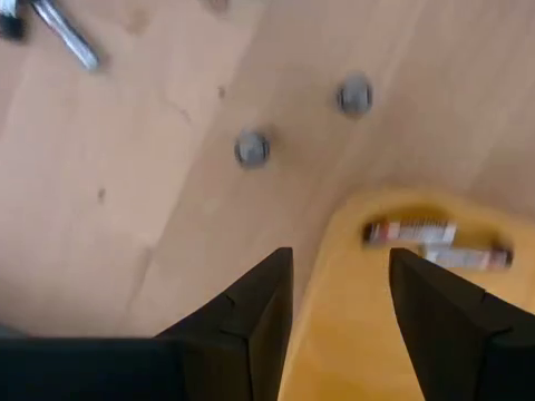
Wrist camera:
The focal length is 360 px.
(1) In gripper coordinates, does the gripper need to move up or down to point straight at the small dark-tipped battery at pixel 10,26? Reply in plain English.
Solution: To aim directly at the small dark-tipped battery at pixel 10,26, the end effector must shift, in its own frame, up.
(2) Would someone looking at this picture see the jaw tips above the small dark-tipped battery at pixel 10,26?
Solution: No.
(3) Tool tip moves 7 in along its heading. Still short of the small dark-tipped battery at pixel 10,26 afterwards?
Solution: No.
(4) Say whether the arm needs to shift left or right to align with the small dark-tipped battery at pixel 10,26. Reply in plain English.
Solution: To bring the tool in line with the small dark-tipped battery at pixel 10,26, nudge it left.
